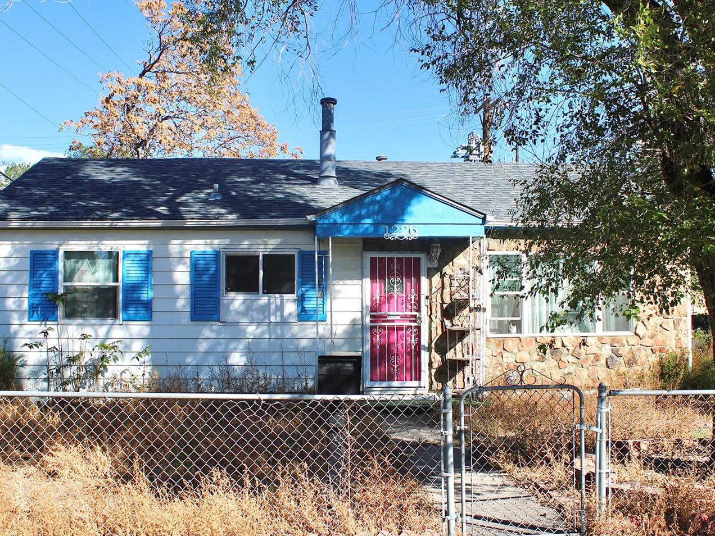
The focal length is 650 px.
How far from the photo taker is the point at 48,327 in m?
10.2

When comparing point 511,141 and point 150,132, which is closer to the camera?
point 511,141

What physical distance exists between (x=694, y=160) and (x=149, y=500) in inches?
183

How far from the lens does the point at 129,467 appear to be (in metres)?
5.89

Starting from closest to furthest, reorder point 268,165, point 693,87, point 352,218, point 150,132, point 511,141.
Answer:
point 693,87, point 511,141, point 352,218, point 268,165, point 150,132

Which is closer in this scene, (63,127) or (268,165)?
(268,165)

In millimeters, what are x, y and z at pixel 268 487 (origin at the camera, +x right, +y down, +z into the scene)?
(-699, 1730, 5164)

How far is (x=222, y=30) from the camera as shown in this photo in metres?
8.07

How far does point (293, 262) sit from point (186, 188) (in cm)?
281

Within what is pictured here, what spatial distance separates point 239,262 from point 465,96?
192 inches

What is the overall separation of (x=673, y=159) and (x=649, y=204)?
1.37 feet

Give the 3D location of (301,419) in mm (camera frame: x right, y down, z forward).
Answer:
(-623, 1698, 7311)

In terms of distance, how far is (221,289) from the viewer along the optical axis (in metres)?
10.3

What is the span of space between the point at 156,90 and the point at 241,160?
38.9 ft

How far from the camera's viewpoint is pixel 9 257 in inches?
402

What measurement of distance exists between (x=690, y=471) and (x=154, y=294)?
781cm

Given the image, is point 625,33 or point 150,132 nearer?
point 625,33

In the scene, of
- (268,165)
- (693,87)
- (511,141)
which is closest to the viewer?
(693,87)

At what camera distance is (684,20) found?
486cm

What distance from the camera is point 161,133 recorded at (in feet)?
77.5

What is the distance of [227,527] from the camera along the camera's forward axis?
14.4 feet

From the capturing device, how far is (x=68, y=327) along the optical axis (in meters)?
10.2

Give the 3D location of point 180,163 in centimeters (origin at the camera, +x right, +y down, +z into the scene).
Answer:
(-371, -219, 1362)
